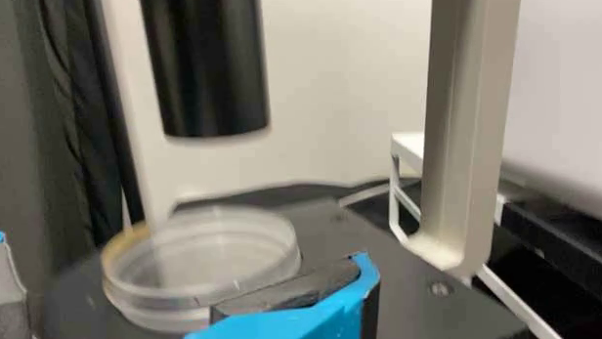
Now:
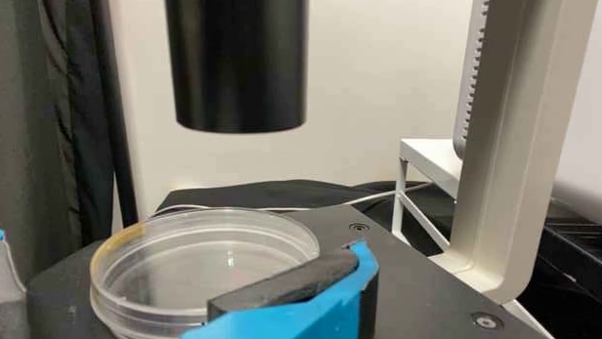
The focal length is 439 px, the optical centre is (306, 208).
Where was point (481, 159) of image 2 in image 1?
[438, 150]
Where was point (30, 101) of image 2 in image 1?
[39, 124]
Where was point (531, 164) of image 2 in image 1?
[477, 150]
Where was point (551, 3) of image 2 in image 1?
[479, 9]
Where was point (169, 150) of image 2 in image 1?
[173, 162]
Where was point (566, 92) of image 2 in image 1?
[501, 85]
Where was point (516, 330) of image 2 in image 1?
[464, 294]
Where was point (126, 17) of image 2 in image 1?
[124, 38]
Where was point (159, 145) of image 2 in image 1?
[164, 157]
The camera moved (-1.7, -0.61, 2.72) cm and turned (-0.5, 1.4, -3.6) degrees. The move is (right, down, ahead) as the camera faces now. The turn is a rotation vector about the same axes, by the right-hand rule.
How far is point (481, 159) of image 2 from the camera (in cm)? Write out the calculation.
In image 1: (438, 150)
Lens distortion: small
Corrected for the turn = (438, 150) rotated by (0.5, -1.4, 3.6) degrees = (430, 155)
Disparity in x = 430 - 481 = -51 px
Pixels from centre = 430 - 306 = 124 px
Depth = (focal length * move right - pixels from centre * move ahead) / disparity = (439 * (-1.7) - 124 * 2.72) / (-51) = (-746.3 - 337.28) / (-51) = -1083.58 / (-51) = 21.2 cm
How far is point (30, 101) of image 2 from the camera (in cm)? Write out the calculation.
In image 1: (39, 124)
Lens distortion: small
Corrected for the turn = (39, 124) rotated by (0.5, -1.4, 3.6) degrees = (30, 101)
Disparity in x = 30 - 30 = 0 px, too small to triangulate
Estimated depth ≈ 65.9 cm
